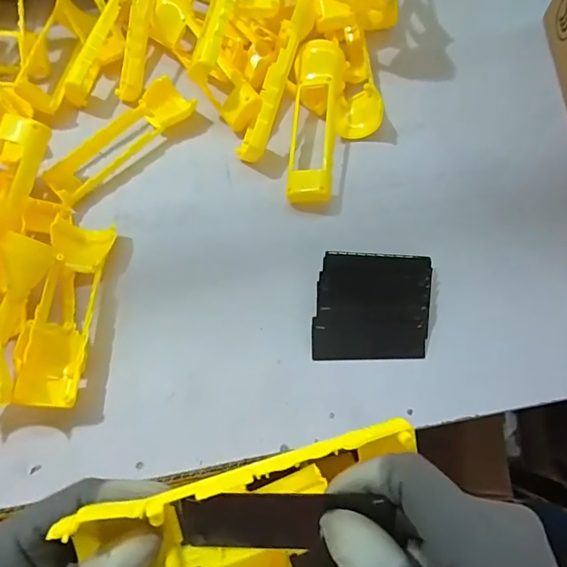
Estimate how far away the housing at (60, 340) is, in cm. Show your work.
Opposite edges: (81, 227), (38, 406)
Physical span ≈ 15.1 cm
Span in the image = sqrt((81 - 38)^2 + (406 - 227)^2) = 184 px
Focal length ≈ 460 px
Distance from the camera = focal length * physical span / span in the image = 460 * 15.1 / 184 = 37.8 cm
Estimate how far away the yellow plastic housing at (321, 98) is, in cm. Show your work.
Opposite edges: (322, 39), (310, 204)
Physical span ≈ 16.1 cm
Span in the image = sqrt((322 - 310)^2 + (204 - 39)^2) = 165 px
Distance from the camera = focal length * physical span / span in the image = 460 * 16.1 / 165 = 44.9 cm
